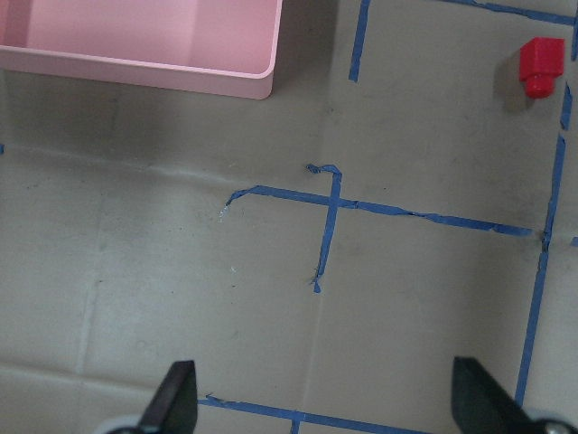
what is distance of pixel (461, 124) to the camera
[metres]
0.463
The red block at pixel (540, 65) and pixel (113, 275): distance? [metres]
0.505
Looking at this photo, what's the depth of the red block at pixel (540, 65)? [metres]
0.429
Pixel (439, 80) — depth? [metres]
0.463
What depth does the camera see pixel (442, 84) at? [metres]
0.463
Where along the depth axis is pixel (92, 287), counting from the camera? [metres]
0.468
